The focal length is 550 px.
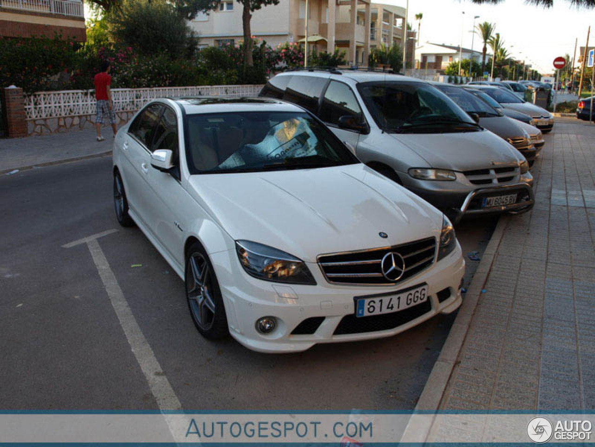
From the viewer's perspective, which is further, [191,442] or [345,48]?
[345,48]

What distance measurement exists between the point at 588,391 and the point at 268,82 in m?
7.17

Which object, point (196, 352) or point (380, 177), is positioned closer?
point (196, 352)

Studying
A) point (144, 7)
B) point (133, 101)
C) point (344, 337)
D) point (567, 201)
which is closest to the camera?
point (344, 337)

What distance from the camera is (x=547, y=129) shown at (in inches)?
727

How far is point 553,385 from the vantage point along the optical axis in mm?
3377

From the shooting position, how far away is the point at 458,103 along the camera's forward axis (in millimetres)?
11555

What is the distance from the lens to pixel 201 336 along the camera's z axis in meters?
4.06

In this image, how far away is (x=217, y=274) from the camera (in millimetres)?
3598

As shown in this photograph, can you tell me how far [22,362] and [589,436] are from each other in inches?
137

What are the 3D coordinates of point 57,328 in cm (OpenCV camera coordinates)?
(-181, 79, 417)

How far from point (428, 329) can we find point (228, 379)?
165 cm

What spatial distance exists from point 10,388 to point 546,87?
4233cm

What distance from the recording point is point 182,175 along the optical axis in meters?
4.44

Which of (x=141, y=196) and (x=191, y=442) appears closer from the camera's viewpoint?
(x=191, y=442)

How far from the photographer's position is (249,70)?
30.1 m

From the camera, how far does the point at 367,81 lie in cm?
758

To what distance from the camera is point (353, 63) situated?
50281 millimetres

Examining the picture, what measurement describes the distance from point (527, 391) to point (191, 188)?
8.85ft

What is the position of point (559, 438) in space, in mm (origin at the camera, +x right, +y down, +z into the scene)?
(1391, 1137, 2932)

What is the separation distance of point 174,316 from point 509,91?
1676 cm

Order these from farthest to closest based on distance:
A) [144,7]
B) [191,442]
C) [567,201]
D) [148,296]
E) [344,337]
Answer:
[144,7]
[567,201]
[148,296]
[344,337]
[191,442]

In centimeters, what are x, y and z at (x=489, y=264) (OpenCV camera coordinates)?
(189, 40, 544)
